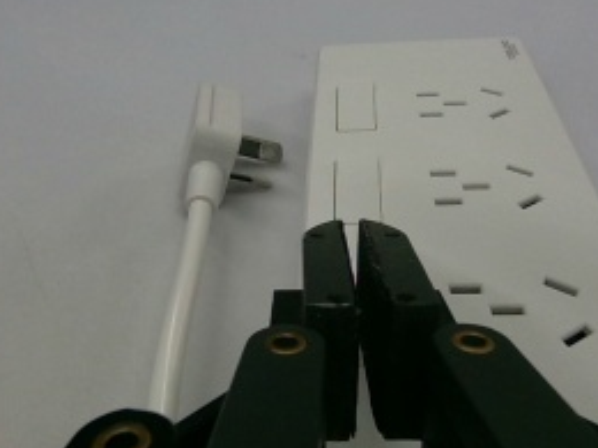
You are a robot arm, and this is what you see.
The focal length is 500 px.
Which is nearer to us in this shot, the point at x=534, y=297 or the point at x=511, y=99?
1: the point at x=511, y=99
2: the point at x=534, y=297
2: the point at x=534, y=297
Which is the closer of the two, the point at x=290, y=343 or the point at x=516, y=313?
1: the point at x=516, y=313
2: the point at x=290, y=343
2: the point at x=290, y=343
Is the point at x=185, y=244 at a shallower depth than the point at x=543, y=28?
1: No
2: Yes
2: Yes
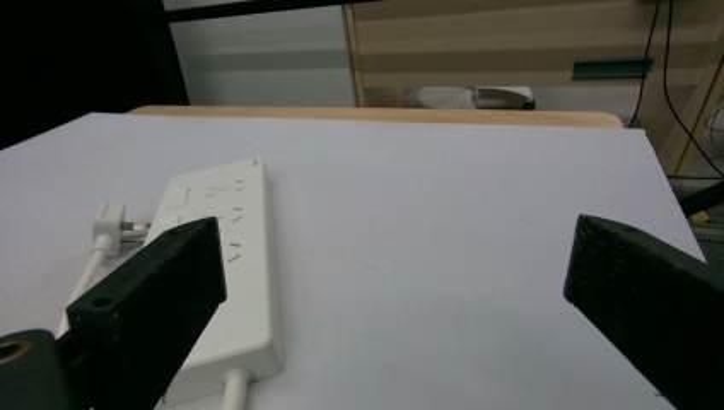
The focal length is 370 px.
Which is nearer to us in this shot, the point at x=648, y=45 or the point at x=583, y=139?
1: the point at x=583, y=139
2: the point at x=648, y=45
1: the point at x=583, y=139
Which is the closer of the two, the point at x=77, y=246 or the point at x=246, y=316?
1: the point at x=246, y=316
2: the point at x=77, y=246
1: the point at x=246, y=316
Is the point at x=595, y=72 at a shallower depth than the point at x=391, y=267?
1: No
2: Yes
1: No
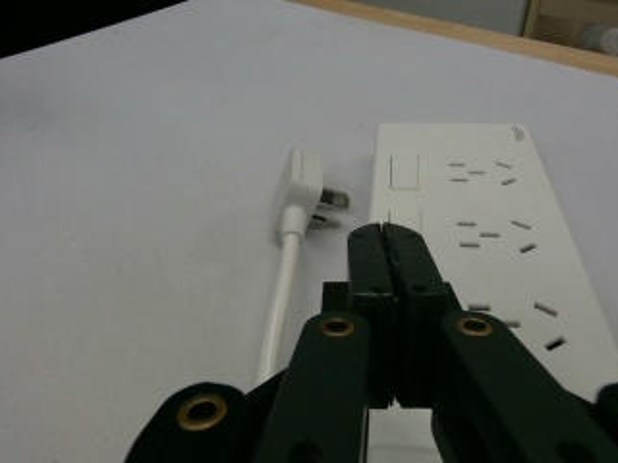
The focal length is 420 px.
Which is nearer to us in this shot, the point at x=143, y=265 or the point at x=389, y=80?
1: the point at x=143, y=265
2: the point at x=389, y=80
1: the point at x=143, y=265
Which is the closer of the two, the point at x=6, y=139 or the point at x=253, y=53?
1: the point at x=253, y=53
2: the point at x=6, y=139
2: the point at x=6, y=139
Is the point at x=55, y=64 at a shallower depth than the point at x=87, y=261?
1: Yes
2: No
2: No
